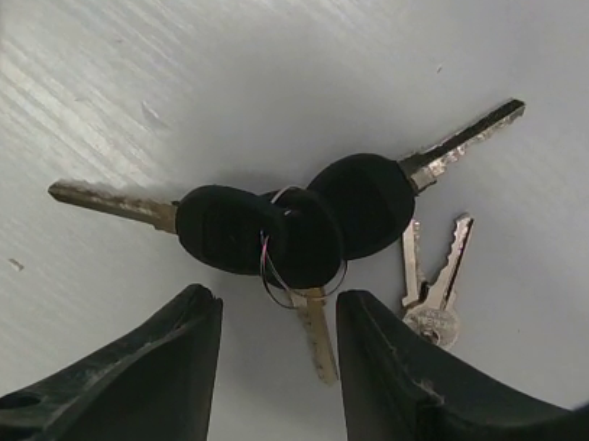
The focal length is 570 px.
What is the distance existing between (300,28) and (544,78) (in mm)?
65

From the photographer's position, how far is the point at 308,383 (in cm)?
17.3

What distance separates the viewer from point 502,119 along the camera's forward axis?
0.150 meters

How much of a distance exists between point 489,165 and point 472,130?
0.012m

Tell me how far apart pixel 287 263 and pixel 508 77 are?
7.5 cm

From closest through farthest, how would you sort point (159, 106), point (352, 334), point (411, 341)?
point (411, 341) < point (352, 334) < point (159, 106)

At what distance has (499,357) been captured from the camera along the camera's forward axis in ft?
0.572

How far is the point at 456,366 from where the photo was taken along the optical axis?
0.089 metres

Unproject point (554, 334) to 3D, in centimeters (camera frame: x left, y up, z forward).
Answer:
(-7.9, -3.5, 17.3)

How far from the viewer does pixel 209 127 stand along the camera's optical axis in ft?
0.482

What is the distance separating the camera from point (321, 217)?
0.145 m

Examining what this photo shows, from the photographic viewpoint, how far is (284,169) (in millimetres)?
152

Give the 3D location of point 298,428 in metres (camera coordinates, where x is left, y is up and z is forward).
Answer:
(-0.001, -0.065, 0.178)

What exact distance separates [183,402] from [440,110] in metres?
0.098

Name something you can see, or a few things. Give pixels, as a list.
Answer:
- thin wire ring (265,258)

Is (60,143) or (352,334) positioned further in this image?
(60,143)

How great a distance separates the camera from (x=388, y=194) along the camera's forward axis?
0.149m
